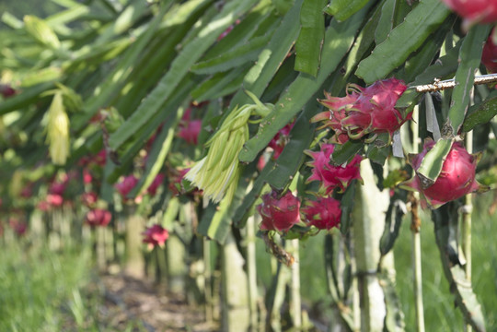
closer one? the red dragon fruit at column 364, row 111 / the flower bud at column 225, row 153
Closer: the red dragon fruit
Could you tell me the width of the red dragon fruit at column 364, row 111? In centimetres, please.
roughly 7.4 cm
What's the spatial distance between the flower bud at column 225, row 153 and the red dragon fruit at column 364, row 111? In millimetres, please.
I'd say 287 mm.
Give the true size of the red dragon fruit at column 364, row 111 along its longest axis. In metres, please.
around 0.143 m
